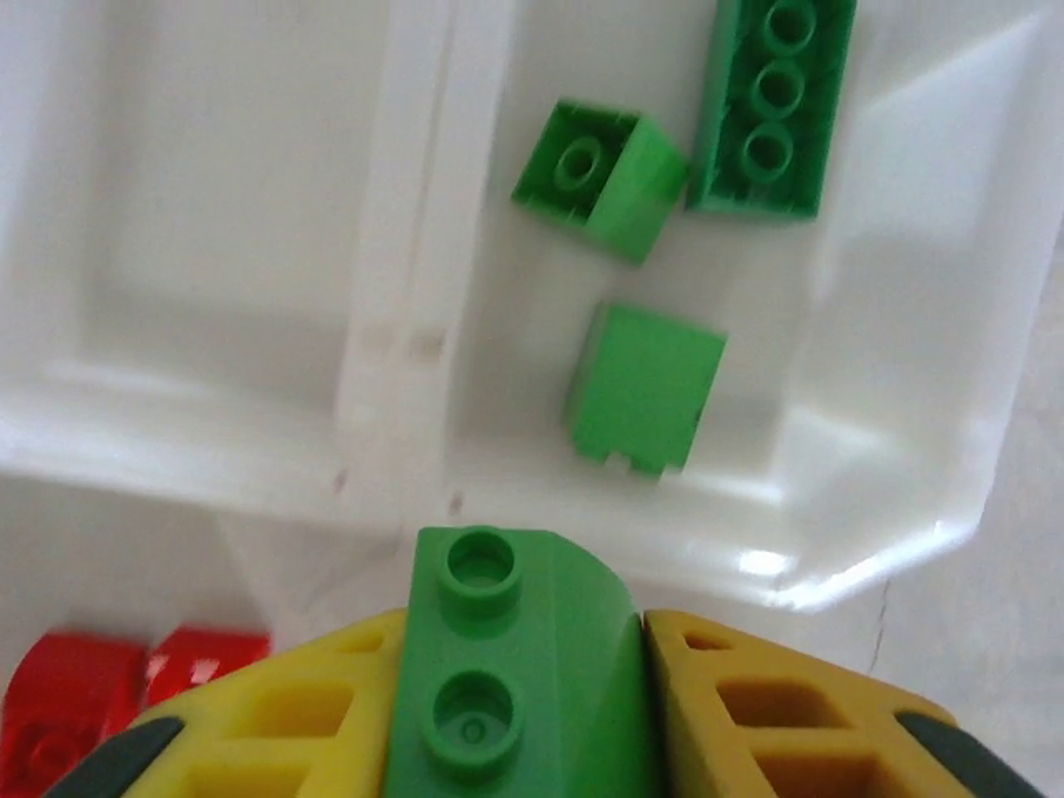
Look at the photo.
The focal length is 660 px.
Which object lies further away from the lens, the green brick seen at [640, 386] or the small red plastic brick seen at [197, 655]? small red plastic brick
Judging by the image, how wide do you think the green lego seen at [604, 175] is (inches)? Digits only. 1.6
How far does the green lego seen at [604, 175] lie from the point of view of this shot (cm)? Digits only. 17.4
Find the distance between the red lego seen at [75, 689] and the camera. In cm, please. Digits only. 19.9
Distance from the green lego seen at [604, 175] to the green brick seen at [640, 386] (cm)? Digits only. 5.7
